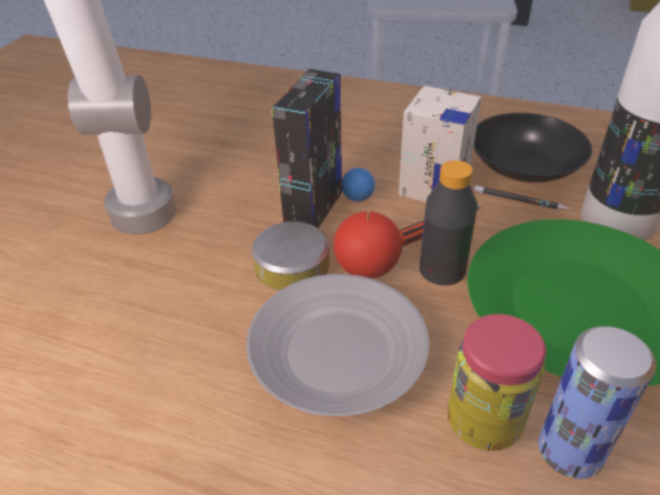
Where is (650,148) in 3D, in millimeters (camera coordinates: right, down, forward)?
(329, -101, 624)

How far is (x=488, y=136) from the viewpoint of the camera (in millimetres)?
847

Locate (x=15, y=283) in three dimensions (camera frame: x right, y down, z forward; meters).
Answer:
(-0.351, 0.040, 0.678)

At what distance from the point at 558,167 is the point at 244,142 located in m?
0.439

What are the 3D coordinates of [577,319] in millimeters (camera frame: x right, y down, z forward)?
(251, 73, 612)

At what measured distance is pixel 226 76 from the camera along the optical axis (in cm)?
105.0

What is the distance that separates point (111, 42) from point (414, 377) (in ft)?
1.432

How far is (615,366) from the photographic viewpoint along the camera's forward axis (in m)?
0.410

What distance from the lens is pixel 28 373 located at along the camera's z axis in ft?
1.915

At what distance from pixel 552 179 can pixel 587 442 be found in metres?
0.391

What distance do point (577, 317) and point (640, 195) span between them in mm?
160

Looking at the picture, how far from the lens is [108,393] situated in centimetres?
56.4

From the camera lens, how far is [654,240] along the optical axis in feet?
2.313

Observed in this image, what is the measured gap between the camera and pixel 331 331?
609mm

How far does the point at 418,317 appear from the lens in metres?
0.593

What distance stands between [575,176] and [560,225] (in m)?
0.141

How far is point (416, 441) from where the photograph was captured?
1.703 ft

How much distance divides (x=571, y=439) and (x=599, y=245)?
293mm
